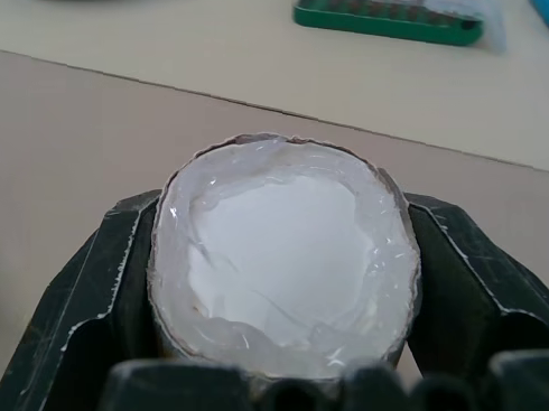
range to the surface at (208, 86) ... 31cm
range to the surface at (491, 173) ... 27cm
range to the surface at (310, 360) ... 6cm
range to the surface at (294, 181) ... 8cm
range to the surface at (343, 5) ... 38cm
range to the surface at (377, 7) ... 37cm
